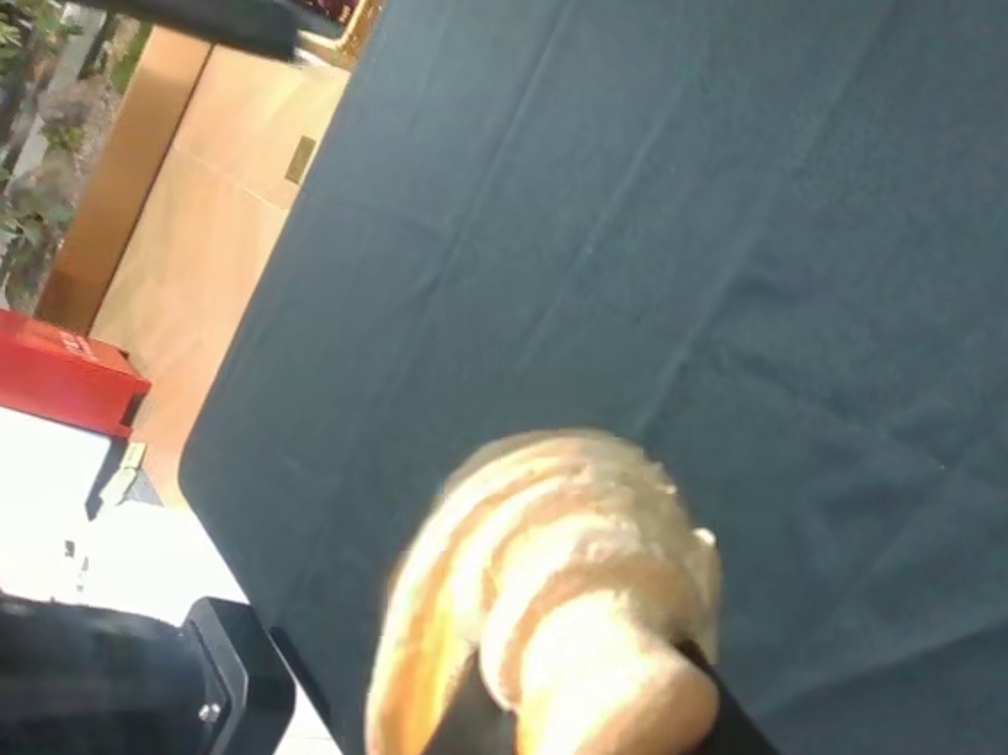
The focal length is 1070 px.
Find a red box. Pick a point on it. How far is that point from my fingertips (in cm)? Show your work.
Where the fingertips would meet: at (595, 691), depth ≈ 12.0 cm
Red box: at (52, 382), depth ≈ 292.4 cm
Forward = object depth - fingertip depth = 292.4 - 12.0 = 280.4 cm
Right of the fingertips ≈ -135.9 cm
Down from the fingertips ≈ -12.2 cm
Distance = √(forward² + right² + down²) = √(280.4² + (-135.9)² + (-12.2)²) = 311.8 cm
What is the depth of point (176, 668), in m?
0.487
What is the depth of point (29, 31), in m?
3.223
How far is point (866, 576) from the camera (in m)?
0.307
